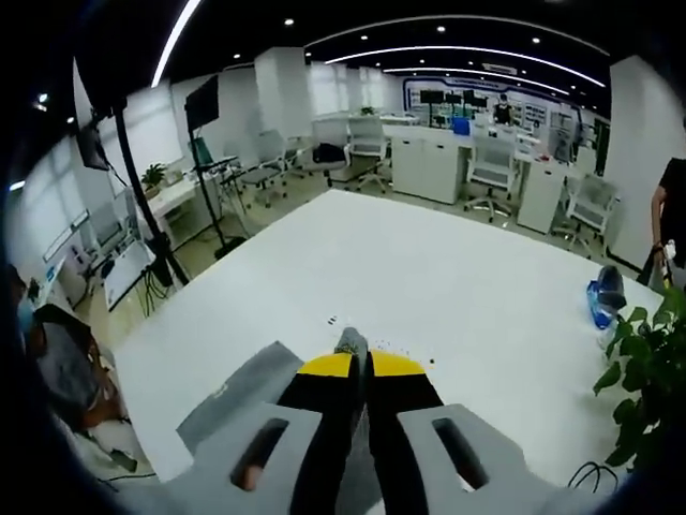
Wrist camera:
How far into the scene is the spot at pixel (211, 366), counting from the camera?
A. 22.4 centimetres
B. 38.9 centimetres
B. 38.9 centimetres
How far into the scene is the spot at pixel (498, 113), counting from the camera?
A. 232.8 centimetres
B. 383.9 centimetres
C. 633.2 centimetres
B. 383.9 centimetres
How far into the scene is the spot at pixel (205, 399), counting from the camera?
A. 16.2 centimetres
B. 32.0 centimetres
B. 32.0 centimetres
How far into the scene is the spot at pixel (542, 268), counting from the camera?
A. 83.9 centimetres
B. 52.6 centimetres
B. 52.6 centimetres
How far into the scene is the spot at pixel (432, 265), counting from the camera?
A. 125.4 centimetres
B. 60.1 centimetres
B. 60.1 centimetres
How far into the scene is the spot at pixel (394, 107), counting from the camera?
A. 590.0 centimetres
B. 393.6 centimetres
A. 590.0 centimetres
